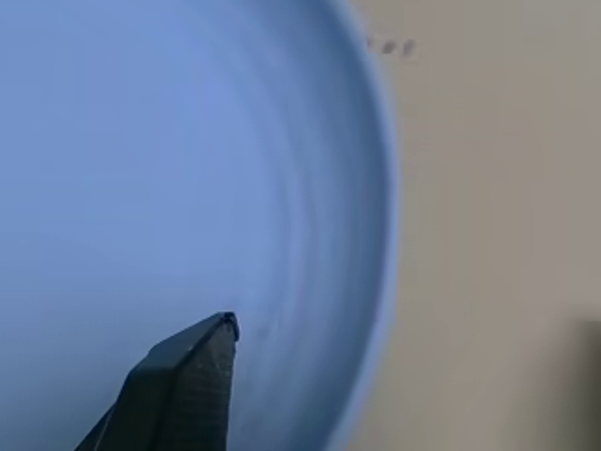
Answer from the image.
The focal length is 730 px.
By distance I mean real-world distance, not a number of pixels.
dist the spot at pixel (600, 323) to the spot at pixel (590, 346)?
0.5 cm
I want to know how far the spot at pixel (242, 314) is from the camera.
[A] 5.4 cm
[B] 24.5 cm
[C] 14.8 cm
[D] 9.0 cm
C
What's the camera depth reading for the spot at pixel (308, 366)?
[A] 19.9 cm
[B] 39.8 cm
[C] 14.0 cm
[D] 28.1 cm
C
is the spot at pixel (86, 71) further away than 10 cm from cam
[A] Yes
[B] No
A
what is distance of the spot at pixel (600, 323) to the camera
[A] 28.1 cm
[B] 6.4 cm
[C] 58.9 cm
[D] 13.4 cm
D
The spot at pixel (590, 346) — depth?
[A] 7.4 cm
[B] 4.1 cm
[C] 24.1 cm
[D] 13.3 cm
D
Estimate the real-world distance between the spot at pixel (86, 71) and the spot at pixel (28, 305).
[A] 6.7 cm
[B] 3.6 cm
A
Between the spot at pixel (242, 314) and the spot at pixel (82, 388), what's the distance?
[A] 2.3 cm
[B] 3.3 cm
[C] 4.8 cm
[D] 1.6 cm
B
